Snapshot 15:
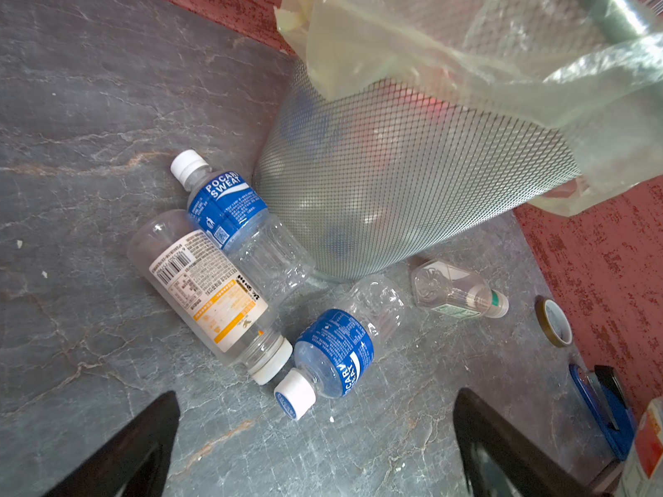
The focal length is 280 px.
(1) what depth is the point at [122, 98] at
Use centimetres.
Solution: 29.2
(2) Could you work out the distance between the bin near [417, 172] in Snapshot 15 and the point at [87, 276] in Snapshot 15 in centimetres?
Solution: 26.5
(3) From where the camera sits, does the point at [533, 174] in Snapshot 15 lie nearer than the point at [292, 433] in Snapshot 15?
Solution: yes
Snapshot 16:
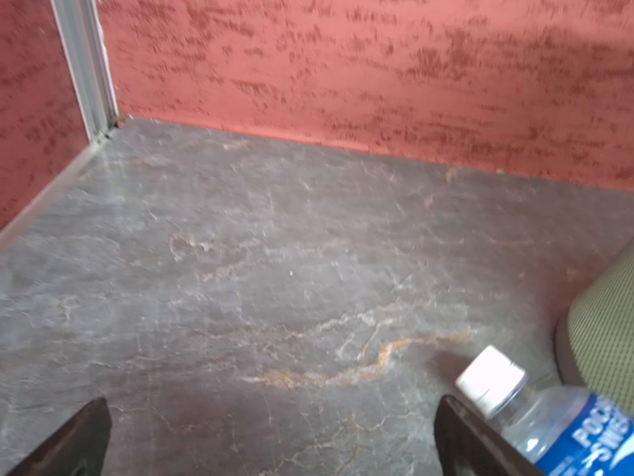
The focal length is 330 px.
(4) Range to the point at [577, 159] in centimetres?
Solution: 49.1
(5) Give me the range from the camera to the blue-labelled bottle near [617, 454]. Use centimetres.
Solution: 16.3
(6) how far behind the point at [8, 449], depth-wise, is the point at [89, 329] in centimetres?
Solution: 5.2
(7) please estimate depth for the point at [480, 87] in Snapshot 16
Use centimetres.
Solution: 42.5
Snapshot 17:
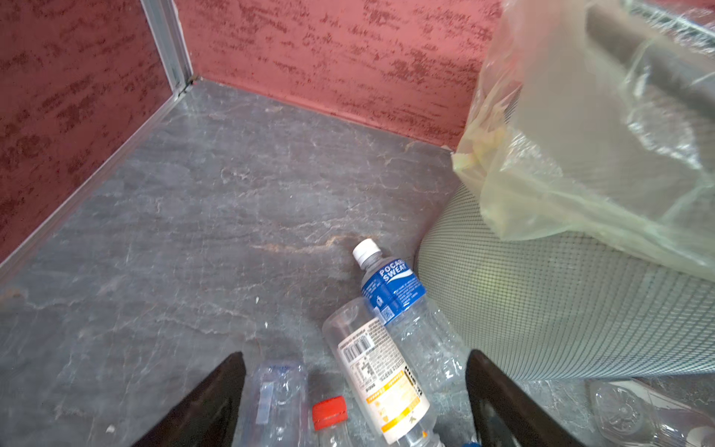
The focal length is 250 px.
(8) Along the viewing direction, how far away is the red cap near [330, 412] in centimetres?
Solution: 21.2
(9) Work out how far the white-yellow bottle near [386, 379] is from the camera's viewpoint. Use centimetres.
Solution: 22.1
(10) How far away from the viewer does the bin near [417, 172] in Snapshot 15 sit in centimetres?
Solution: 19.0
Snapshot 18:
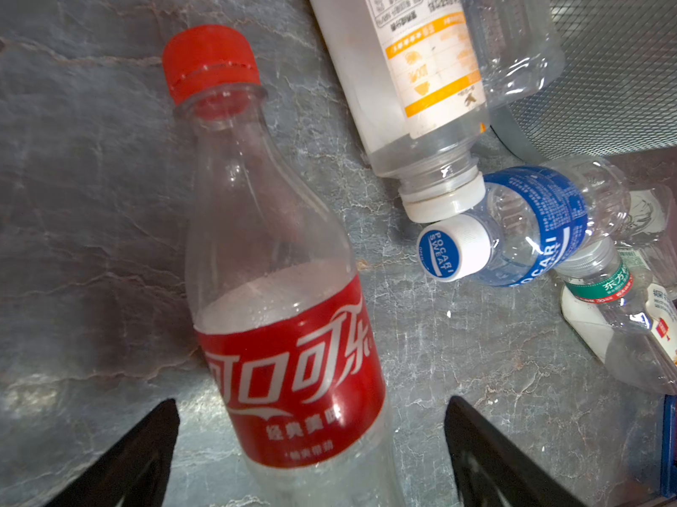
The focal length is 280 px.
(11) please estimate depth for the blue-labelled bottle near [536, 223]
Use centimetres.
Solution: 15.3
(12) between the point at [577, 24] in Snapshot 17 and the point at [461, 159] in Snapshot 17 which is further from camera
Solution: point at [461, 159] in Snapshot 17
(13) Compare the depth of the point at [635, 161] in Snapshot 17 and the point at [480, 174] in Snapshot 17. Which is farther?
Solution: point at [480, 174] in Snapshot 17
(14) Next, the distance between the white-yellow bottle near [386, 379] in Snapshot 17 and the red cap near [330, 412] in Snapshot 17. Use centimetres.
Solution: 5.4
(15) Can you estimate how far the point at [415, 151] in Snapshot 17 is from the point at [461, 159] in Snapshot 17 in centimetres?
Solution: 30.8
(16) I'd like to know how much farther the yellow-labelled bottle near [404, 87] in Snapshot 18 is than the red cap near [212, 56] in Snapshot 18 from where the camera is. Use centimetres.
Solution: 4.1
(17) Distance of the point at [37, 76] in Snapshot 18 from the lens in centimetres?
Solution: 9.0
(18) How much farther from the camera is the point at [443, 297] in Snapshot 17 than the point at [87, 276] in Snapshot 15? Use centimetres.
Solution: 7.6
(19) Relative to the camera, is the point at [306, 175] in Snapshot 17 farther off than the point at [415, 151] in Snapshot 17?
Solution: no
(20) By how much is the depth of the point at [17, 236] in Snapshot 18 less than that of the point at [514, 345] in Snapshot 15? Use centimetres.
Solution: 41.0
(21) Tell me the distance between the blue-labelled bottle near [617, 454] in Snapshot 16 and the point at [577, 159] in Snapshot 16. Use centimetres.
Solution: 43.4
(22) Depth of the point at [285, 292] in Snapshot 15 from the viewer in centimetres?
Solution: 24.8
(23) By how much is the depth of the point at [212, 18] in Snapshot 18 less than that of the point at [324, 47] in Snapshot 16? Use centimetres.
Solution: 27.0
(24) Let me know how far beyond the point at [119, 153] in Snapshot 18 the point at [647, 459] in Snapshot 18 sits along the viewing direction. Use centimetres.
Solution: 35.8
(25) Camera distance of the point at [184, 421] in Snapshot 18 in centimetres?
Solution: 12.1
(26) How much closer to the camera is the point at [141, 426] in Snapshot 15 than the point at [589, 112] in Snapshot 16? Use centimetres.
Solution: 37.3
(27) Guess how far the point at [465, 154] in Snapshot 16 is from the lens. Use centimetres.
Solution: 48.3
